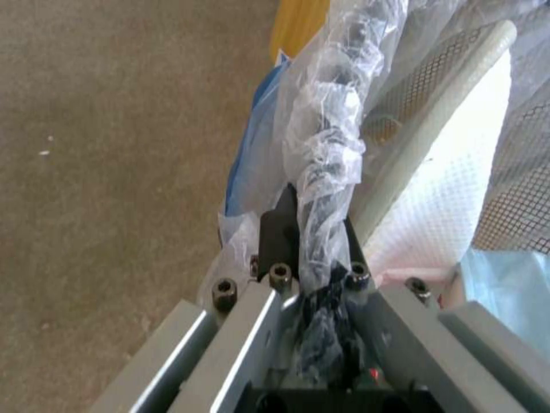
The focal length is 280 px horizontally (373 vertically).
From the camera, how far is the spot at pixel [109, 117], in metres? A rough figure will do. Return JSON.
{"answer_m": 0.52}
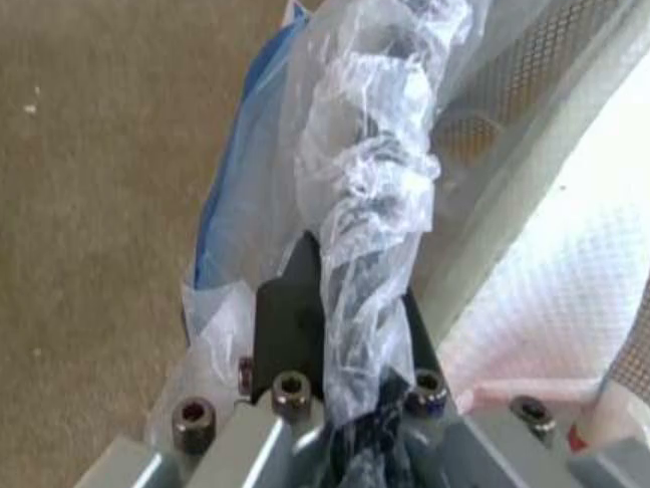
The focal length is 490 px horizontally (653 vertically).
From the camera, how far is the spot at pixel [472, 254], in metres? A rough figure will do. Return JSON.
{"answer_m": 0.17}
